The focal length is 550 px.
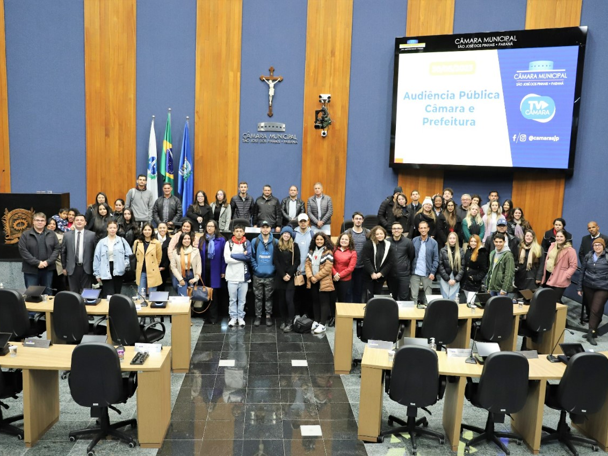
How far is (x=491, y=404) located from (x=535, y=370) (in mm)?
637

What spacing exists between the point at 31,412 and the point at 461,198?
8.13 meters

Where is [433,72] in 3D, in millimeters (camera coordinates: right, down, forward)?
(2542, -3054, 10759)

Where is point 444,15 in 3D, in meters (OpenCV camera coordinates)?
(2.81, -4.26, 10.94)

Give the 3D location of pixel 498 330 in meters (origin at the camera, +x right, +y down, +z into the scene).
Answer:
(2.49, 1.31, 6.99)

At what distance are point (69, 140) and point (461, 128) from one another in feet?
26.2

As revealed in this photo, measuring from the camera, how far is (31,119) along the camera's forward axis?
1135cm

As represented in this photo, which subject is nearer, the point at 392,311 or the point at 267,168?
the point at 392,311

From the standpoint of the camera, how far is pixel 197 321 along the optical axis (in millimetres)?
8795

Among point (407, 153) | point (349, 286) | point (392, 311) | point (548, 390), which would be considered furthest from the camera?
point (407, 153)

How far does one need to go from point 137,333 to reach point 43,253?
2.90m

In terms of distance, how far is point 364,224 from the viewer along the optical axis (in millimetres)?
10549

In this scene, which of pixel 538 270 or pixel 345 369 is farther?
pixel 538 270

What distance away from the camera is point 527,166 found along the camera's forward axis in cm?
1042

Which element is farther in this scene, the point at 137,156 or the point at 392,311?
the point at 137,156

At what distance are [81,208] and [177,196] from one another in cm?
207

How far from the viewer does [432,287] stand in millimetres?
9894

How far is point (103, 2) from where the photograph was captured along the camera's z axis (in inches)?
438

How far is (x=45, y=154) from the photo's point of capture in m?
11.5

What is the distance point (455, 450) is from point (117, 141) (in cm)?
906

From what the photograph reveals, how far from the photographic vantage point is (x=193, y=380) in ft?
21.8

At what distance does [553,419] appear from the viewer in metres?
5.93

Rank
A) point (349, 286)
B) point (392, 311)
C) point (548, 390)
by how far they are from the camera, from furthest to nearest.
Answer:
point (349, 286) > point (392, 311) > point (548, 390)
